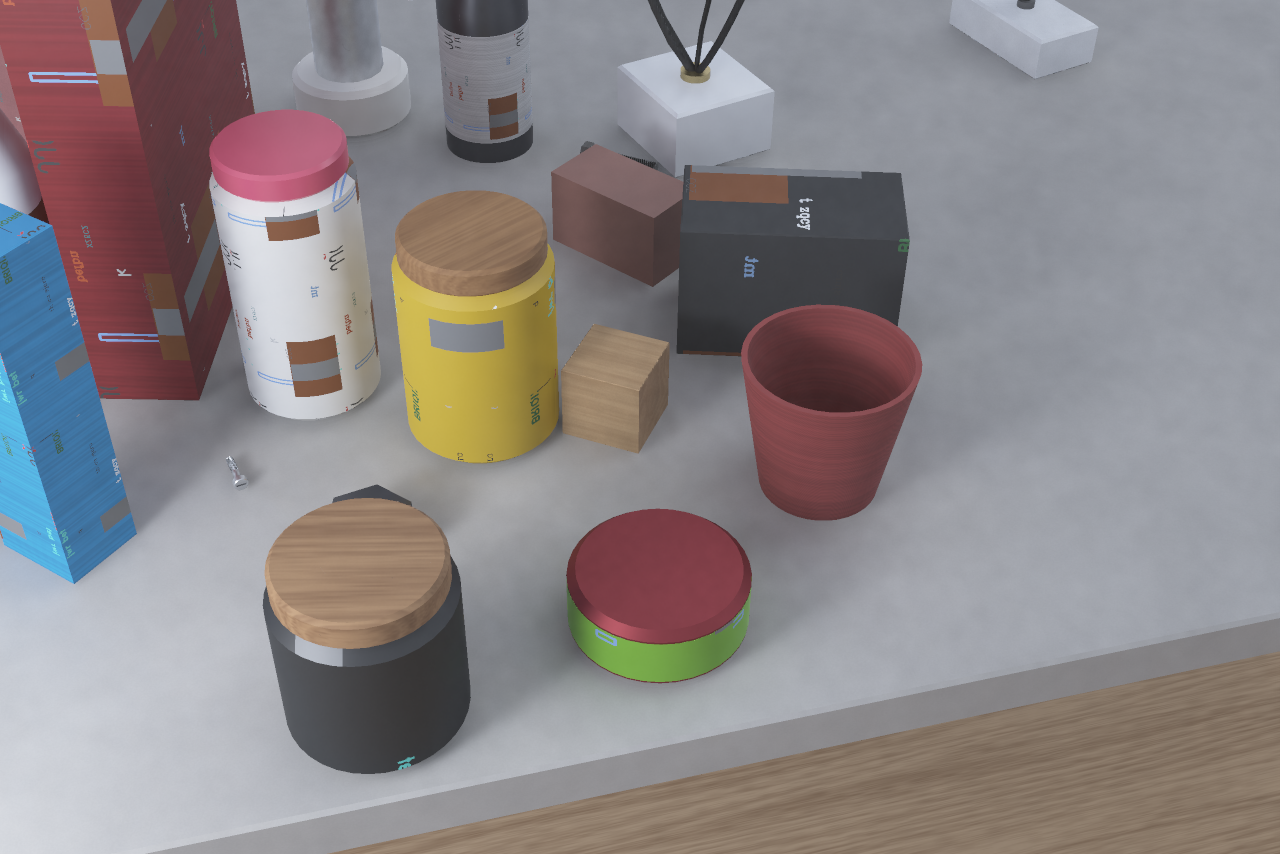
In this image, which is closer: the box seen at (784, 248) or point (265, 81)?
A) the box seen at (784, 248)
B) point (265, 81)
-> A
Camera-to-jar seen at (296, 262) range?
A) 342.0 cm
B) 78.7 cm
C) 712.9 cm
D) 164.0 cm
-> B
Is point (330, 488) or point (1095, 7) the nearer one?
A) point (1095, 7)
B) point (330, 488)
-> B
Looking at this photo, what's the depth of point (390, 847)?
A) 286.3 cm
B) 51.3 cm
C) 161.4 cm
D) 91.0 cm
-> C
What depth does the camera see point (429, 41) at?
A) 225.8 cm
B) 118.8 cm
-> B
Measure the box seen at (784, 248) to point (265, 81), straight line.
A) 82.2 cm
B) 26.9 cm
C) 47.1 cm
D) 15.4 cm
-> C
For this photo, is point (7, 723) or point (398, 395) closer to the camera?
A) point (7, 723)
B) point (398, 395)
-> A
